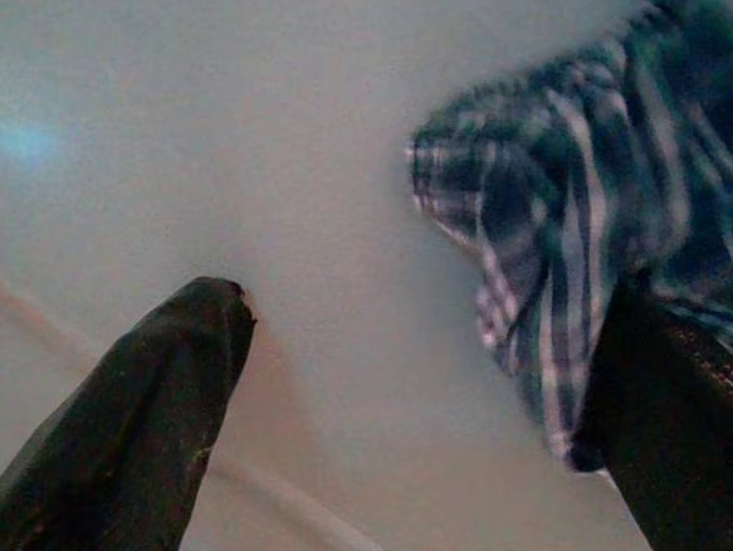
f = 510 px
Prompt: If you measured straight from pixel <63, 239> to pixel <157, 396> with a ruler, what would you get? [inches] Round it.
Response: About 2 inches apart.

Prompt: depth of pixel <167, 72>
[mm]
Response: Estimated at 97 millimetres.

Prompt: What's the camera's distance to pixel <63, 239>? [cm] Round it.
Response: Maybe 10 centimetres.

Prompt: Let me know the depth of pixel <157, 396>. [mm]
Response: Somewhere near 69 millimetres.

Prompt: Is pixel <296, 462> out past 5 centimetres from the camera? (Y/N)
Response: Y

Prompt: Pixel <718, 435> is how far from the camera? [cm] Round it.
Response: 6 centimetres or so.

